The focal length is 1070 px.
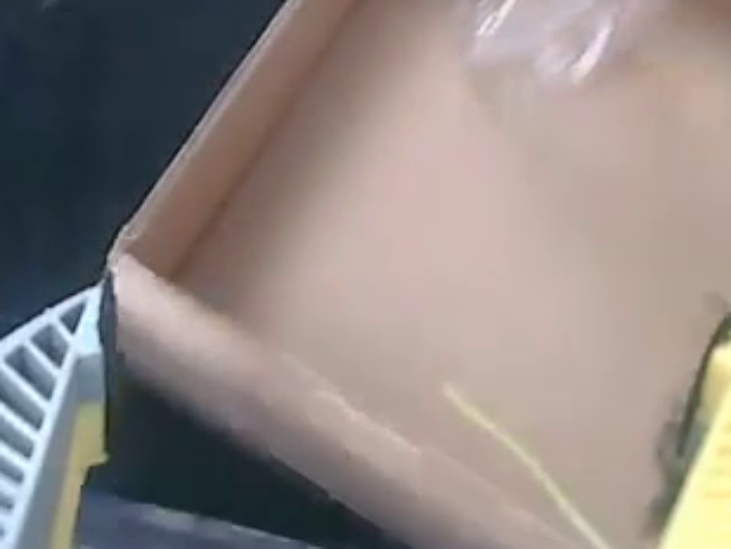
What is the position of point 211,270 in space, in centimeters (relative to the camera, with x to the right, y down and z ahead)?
(-3.3, -0.1, 22.8)

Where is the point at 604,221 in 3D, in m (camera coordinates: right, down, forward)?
(0.053, -0.012, 0.247)

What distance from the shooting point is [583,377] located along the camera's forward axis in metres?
0.237

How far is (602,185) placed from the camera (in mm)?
250

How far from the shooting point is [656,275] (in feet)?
0.806

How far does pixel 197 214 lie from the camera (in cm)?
21.7

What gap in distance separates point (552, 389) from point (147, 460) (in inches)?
3.35

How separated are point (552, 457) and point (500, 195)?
2.24 inches

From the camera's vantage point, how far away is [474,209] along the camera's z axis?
0.243 m

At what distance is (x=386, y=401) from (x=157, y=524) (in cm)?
5.3

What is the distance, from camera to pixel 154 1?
0.236m

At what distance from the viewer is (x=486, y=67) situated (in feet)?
0.828

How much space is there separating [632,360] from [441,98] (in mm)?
70

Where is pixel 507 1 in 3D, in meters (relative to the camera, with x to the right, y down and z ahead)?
(0.033, -0.062, 0.246)

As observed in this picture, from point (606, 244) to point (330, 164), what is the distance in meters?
0.063

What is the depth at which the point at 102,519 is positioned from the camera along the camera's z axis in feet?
0.667

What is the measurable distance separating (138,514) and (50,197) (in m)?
0.066

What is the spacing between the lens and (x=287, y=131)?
0.785 ft
